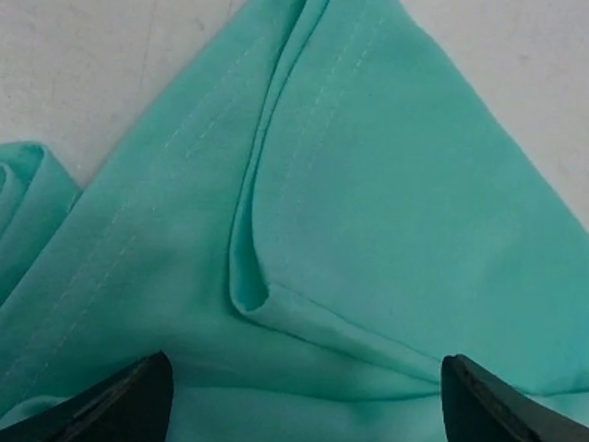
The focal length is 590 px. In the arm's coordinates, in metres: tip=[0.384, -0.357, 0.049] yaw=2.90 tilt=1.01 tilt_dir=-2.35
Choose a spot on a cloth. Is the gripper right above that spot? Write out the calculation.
Cloth: pixel (318, 222)
Going straight down, the gripper lands at: (261, 353)
Gap right in the image ≈ 0.020 m
Gap up in the image ≈ 0.038 m
Image right, in the arm's axes = (cos(yaw), sin(yaw)) = (cos(2.90), sin(2.90)) = (-0.971, 0.239)
Image up, in the arm's axes = (-sin(yaw), cos(yaw)) = (-0.239, -0.971)
Move = gap right × image right + gap up × image up = 0.020 × (-0.971, 0.239) + 0.038 × (-0.239, -0.971) = (-0.029, -0.032) m
New position = tip + move = (0.384, -0.357) + (-0.029, -0.032) = (0.355, -0.389) m
Length of the move = √((-0.029)² + (-0.032)²) = 0.043 m
Lined up (within 0.02 m)? 0.043 ≥ 0.02, so no
